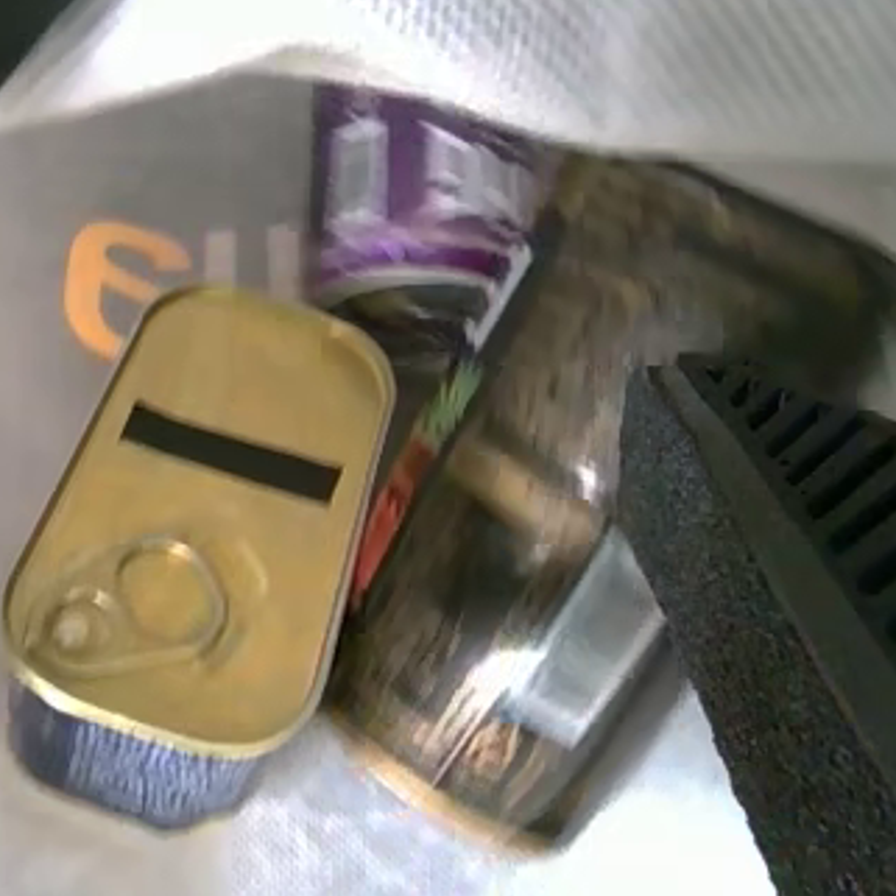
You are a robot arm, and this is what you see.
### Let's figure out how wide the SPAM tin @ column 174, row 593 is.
0.058 m

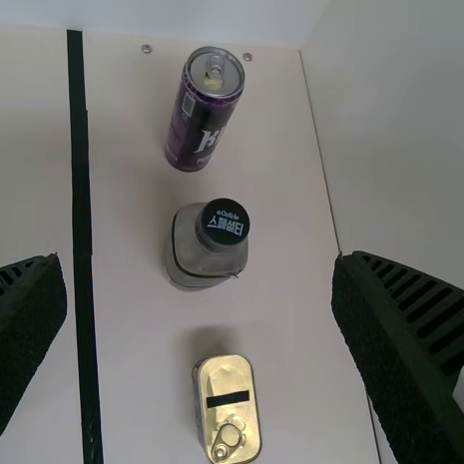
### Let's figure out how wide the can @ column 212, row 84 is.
0.056 m

